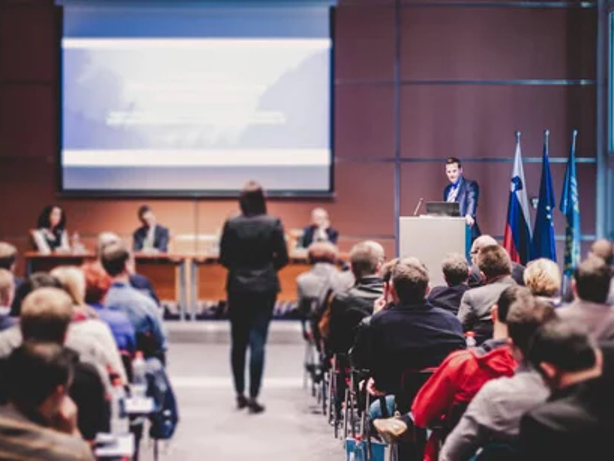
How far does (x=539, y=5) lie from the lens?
12191 mm

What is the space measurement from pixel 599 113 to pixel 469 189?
4120 millimetres

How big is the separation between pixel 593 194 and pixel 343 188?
289 centimetres

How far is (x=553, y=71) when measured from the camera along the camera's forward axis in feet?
40.2

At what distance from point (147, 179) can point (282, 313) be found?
7.28 ft

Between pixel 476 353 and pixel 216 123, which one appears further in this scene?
pixel 216 123

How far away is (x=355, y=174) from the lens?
12096 millimetres

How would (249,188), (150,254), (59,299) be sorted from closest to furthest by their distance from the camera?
(59,299)
(249,188)
(150,254)

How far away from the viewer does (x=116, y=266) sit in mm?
5446

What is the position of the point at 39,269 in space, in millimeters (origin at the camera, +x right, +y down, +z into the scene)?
(-2830, 414, 11094)

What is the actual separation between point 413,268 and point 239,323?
2.62 metres

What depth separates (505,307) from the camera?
12.8ft

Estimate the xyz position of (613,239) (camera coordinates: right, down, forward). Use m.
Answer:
(3.43, 0.10, 12.06)

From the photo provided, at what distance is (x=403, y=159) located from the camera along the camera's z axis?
12138 millimetres

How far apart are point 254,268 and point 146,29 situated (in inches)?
218

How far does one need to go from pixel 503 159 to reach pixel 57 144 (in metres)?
5.08

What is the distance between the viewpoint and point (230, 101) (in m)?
11.8

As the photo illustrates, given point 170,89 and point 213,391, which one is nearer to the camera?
point 213,391

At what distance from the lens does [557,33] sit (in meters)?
12.2

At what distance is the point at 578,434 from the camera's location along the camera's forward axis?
2.83 metres

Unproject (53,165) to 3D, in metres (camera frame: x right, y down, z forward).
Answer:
(-2.90, -0.74, 11.97)

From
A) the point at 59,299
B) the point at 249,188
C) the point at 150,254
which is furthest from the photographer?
the point at 150,254

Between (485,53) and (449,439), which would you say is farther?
(485,53)
